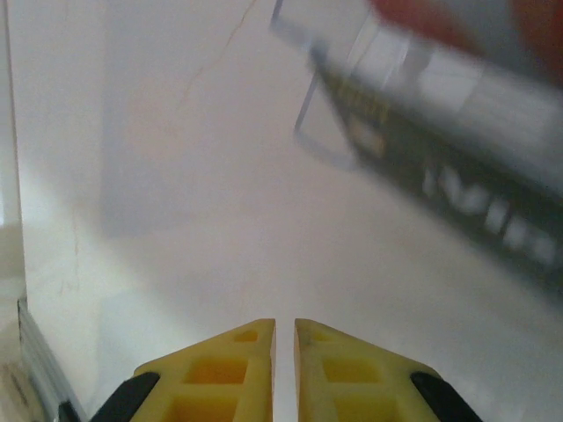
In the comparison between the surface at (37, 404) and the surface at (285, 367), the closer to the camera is the surface at (285, 367).
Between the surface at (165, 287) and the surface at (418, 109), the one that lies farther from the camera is the surface at (165, 287).
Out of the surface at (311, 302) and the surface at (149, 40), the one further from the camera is the surface at (149, 40).
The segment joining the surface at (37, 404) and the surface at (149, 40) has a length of 55.2 centimeters.
